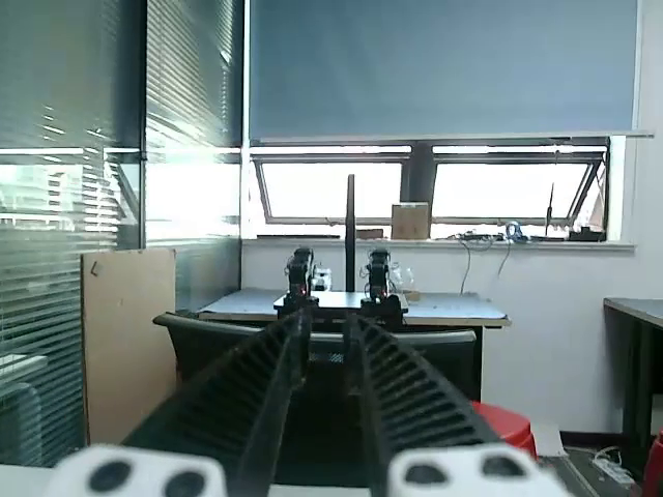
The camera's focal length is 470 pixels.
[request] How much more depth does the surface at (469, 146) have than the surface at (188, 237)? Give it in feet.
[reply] 1.6
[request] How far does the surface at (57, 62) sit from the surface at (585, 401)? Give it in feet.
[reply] 7.9
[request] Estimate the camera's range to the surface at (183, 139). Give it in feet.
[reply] 5.8
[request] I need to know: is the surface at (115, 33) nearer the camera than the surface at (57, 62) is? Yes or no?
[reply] no
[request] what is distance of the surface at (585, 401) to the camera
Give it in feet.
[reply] 7.1
